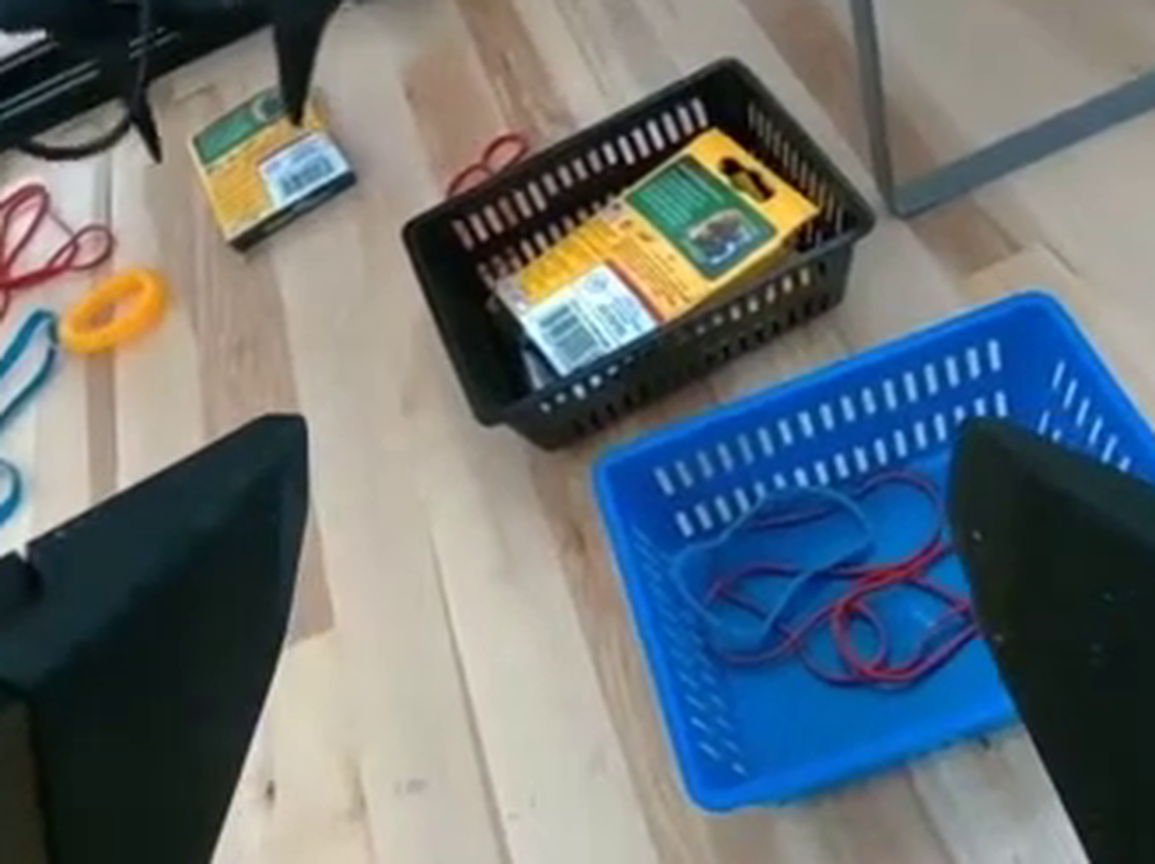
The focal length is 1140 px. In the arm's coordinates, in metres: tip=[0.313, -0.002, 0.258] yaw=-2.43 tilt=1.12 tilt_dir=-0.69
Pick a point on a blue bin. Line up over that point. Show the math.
Blue bin: at (775, 732)
Going straight down, the gripper lands: below the image
Gap right in the image ≈ -0.021 m
Gap up in the image ≈ 0.068 m
Image right, in the arm's axes = (cos(yaw), sin(yaw)) = (cos(-2.43), sin(-2.43)) = (-0.757, -0.653)
Image up, in the arm's axes = (-sin(yaw), cos(yaw)) = (0.653, -0.757)
Move = gap right × image right + gap up × image up = -0.021 × (-0.757, -0.653) + 0.068 × (0.653, -0.757) = (0.060, -0.038) m
New position = tip + move = (0.313, -0.002) + (0.060, -0.038) = (0.373, -0.040) m
Distance to move = √(0.060² + (-0.038)²) = 0.071 m
Already lined up (within 0.02 m)? 0.071 ≥ 0.02, so no
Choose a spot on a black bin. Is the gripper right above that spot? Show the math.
Black bin: at (470, 243)
Going straight down, the gripper lands: below the image
Gap right in the image ≈ -0.112 m
Gap up in the image ≈ 0.265 m
Image right, in the arm's axes = (cos(yaw), sin(yaw)) = (cos(-2.43), sin(-2.43)) = (-0.757, -0.653)
Image up, in the arm's axes = (-sin(yaw), cos(yaw)) = (0.653, -0.757)
Move = gap right × image right + gap up × image up = -0.112 × (-0.757, -0.653) + 0.265 × (0.653, -0.757) = (0.258, -0.127) m
New position = tip + move = (0.313, -0.002) + (0.258, -0.127) = (0.571, -0.129) m
Distance to move = √(0.258² + (-0.127)²) = 0.288 m
Lined up (within 0.02 m)? 0.288 ≥ 0.02, so no
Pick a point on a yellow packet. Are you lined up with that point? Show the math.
Yellow packet: at (705, 222)
Going straight down, the gripper lands: below the image
Gap right in the image ≈ -0.016 m
Gap up in the image ≈ 0.252 m
Image right, in the arm's axes = (cos(yaw), sin(yaw)) = (cos(-2.43), sin(-2.43)) = (-0.757, -0.653)
Image up, in the arm's axes = (-sin(yaw), cos(yaw)) = (0.653, -0.757)
Move = gap right × image right + gap up × image up = -0.016 × (-0.757, -0.653) + 0.252 × (0.653, -0.757) = (0.177, -0.180) m
New position = tip + move = (0.313, -0.002) + (0.177, -0.180) = (0.490, -0.182) m
Distance to move = √(0.177² + (-0.180)²) = 0.252 m
Lined up (within 0.02 m)? 0.252 ≥ 0.02, so no
